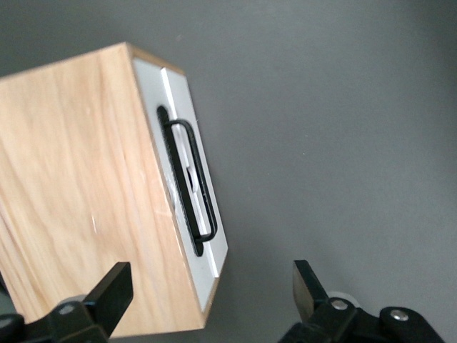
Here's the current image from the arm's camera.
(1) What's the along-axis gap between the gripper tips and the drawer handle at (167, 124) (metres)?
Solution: Approximately 0.190m.
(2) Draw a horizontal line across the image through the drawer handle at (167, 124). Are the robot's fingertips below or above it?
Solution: Below.
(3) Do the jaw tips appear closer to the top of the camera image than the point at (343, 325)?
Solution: Yes.
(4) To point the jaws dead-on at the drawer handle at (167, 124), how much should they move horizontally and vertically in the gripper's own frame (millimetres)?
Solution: 69mm left; 108mm up.
